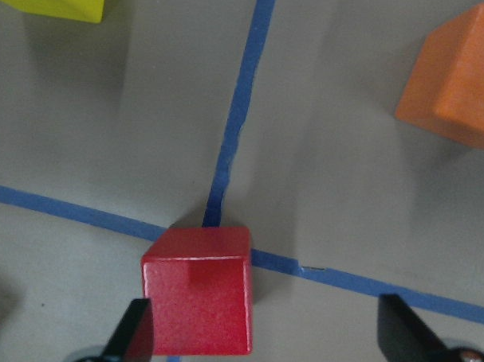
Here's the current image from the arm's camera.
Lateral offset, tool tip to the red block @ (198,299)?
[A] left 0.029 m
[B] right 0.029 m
[A]
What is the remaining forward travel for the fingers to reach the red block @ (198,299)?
0.009 m.
